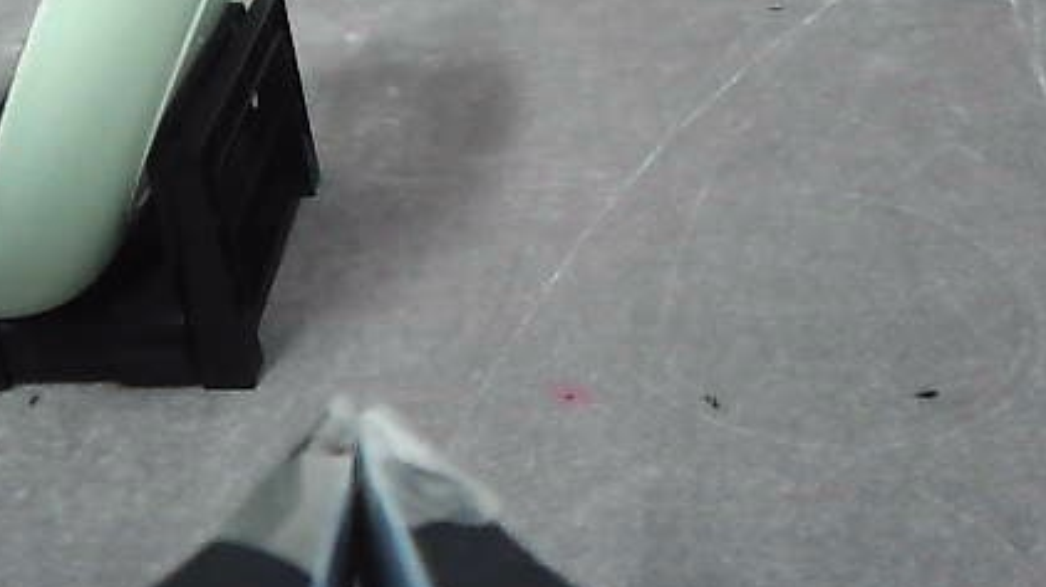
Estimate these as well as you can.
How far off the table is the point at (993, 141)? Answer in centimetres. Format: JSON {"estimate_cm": 0.0}
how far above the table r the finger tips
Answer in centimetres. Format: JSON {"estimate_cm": 12.0}
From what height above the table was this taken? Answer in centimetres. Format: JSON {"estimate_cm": 21.5}
